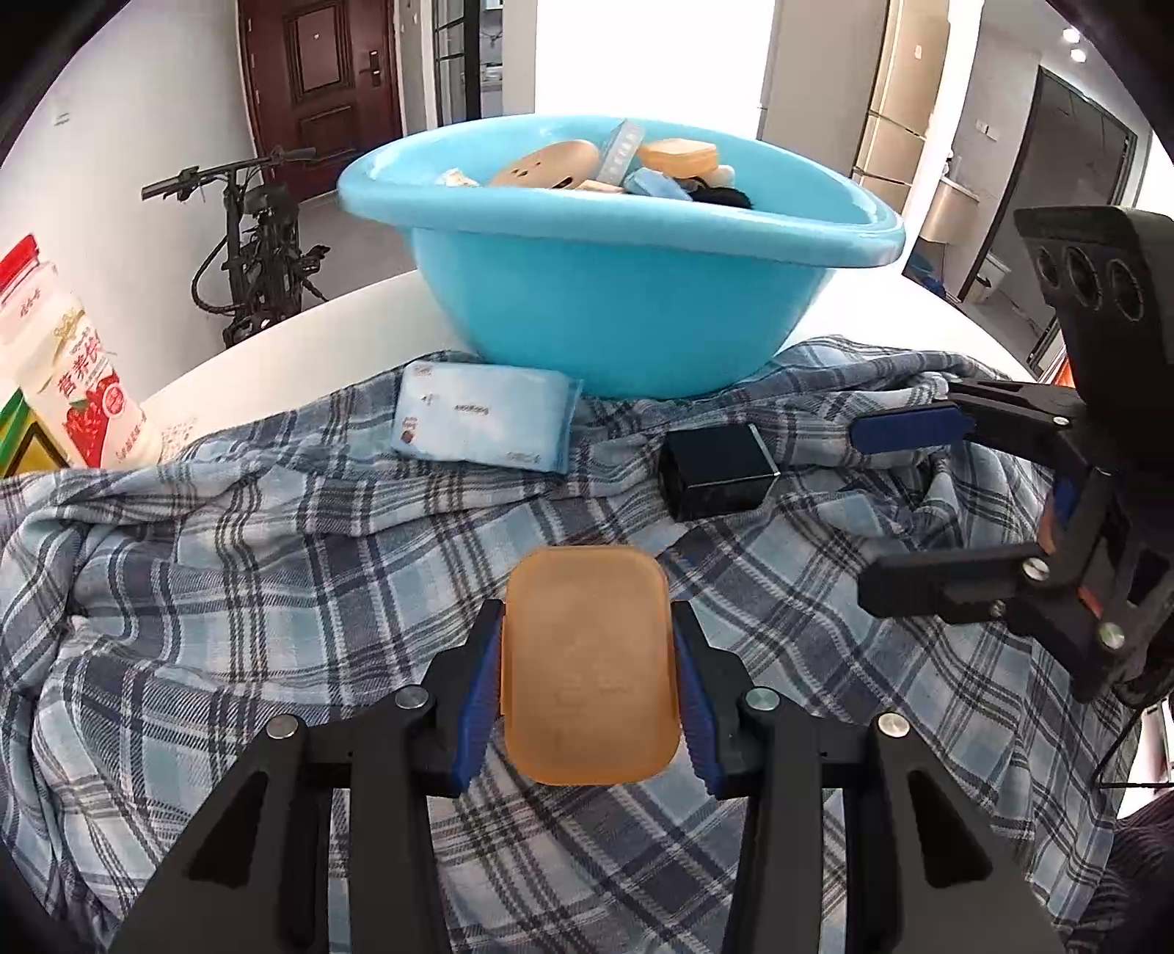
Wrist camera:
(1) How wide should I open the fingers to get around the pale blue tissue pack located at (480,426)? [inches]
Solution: around 1.7 in
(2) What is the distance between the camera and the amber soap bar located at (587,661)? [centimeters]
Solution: around 10.2 cm
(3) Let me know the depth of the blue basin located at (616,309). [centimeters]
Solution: around 15.9 cm
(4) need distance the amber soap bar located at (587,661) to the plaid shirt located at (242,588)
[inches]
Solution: around 5.6 in
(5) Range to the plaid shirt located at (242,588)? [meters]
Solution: around 0.139 m
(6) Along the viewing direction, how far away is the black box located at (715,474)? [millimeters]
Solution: around 172 mm
